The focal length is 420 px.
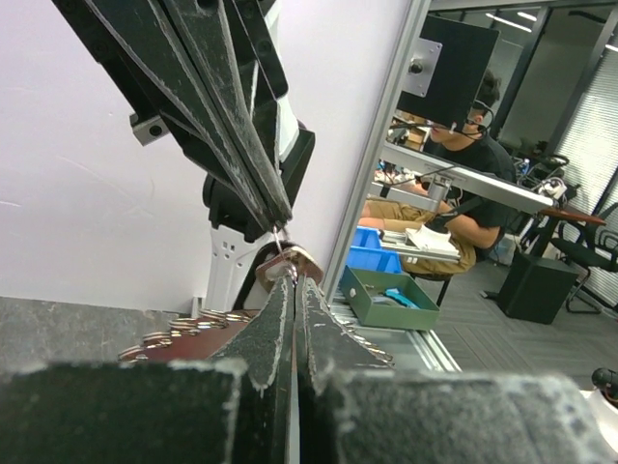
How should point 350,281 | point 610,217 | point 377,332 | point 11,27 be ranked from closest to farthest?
point 11,27 < point 377,332 < point 350,281 < point 610,217

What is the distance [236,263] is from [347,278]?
619mm

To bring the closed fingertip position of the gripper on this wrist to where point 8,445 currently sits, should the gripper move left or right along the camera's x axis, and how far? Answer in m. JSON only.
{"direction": "left", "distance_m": 0.017}

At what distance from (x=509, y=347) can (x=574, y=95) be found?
2.895m

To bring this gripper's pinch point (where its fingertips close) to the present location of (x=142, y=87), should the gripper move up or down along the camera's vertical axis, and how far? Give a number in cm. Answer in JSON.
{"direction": "up", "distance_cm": 8.1}

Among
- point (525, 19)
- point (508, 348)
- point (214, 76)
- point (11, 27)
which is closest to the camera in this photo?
point (214, 76)

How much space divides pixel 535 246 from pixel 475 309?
0.894 metres

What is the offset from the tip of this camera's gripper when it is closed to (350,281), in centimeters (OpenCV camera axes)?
(10.8, 10.8, 91.5)

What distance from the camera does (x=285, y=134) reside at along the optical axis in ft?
1.461

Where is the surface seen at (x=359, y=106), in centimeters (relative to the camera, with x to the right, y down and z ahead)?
(9.8, -24.2, 81.0)

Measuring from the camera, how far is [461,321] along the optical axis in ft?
9.344

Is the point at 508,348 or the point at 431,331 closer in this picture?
the point at 431,331

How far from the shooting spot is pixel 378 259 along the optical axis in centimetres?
115.6

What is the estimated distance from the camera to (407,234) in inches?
62.26

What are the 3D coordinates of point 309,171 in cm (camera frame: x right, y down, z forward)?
(0.0, -12.2, 84.6)

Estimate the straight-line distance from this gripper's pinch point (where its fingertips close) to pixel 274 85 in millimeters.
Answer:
104

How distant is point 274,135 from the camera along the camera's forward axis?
0.189 meters

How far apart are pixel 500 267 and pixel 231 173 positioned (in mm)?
4322

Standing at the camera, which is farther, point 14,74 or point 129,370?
point 14,74

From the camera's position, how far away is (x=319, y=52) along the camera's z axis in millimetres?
753

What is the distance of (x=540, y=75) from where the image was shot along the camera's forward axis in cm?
435.1

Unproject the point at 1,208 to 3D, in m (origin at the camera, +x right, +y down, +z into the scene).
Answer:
(-0.567, -0.044, 0.752)

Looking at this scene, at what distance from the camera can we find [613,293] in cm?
381.4

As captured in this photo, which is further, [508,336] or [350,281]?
[508,336]

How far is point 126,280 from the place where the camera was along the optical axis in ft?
2.806

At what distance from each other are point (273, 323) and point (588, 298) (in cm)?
462.2

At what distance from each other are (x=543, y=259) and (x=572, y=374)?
2.969ft
